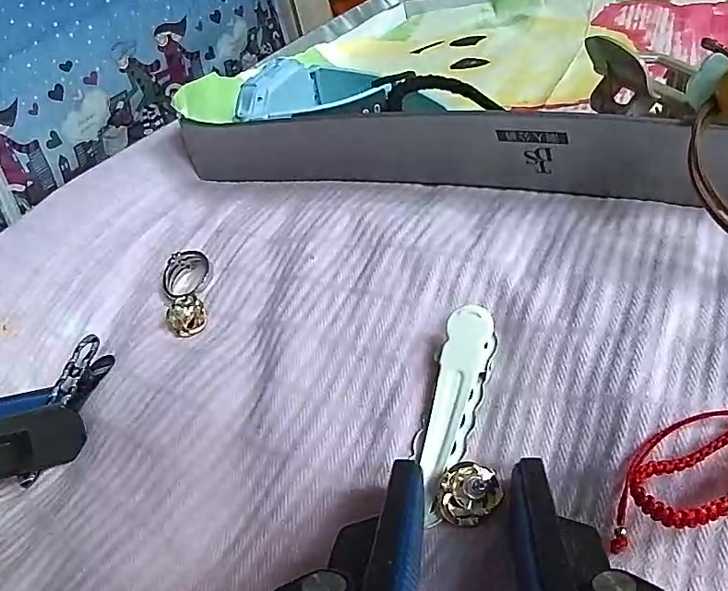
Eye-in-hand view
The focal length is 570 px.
pixel (649, 159) depth (metres):
0.150
camera-to-pixel (578, 464) distance (metres):
0.104
pixel (559, 472) observed depth (metres):
0.105
distance from camera to pixel (242, 483) (metres):
0.132
nearer item, pixel (335, 165) vs pixel (264, 9):
pixel (335, 165)
